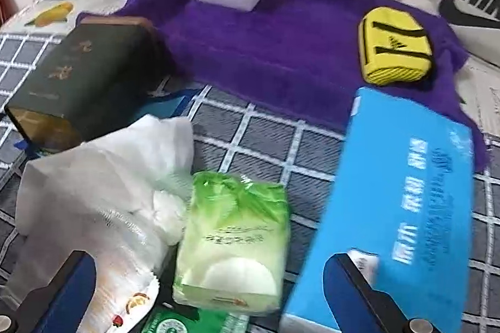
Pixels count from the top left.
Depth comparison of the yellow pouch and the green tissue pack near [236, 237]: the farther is the yellow pouch.
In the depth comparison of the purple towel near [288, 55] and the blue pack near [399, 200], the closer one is the blue pack.
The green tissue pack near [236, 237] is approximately 2.1 in in width.
